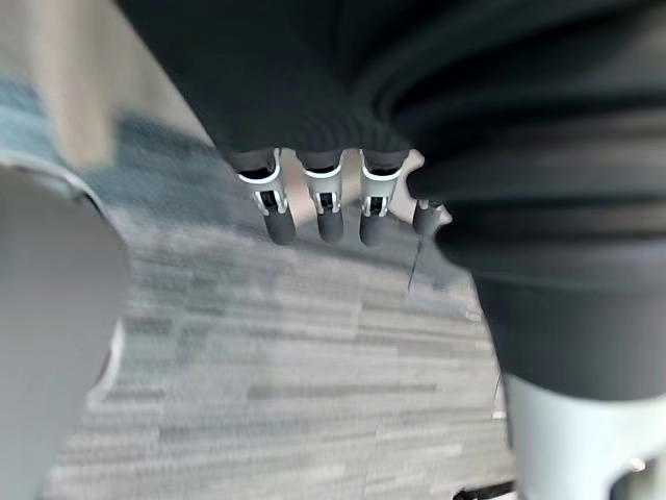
**Question:** Estimate how far from the lens the spot at (372, 347) is. Report lengths in cm.
**Answer:** 78.7 cm.

**Question:** Estimate how far from the lens the spot at (362, 88) is. Report lengths in cm.
**Answer:** 6.4 cm.

**Question:** Estimate how far from the lens the spot at (227, 80) is. Report lengths in cm.
**Answer:** 7.0 cm.

**Question:** Estimate how far from the lens the spot at (305, 294) is. Report lengths in cm.
**Answer:** 69.7 cm.

**Question:** Estimate how far from the lens the spot at (417, 186) is. Report lengths in cm.
**Answer:** 6.9 cm.

**Question:** Estimate how far from the lens the spot at (535, 354) is. Report lengths in cm.
**Answer:** 6.8 cm.

